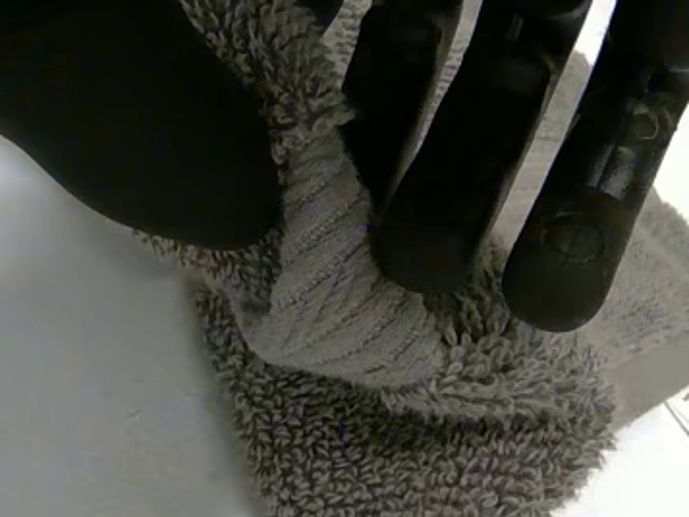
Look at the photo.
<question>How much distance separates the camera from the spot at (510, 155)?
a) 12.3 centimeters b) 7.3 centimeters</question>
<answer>a</answer>
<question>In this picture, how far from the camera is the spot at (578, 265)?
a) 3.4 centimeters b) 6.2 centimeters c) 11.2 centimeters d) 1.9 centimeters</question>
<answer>c</answer>
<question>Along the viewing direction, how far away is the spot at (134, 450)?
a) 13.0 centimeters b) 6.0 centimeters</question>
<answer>a</answer>
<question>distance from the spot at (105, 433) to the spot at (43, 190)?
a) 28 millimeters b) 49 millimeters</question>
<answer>b</answer>
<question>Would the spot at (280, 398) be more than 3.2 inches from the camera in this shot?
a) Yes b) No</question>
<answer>a</answer>
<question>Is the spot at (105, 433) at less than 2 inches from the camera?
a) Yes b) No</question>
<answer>b</answer>
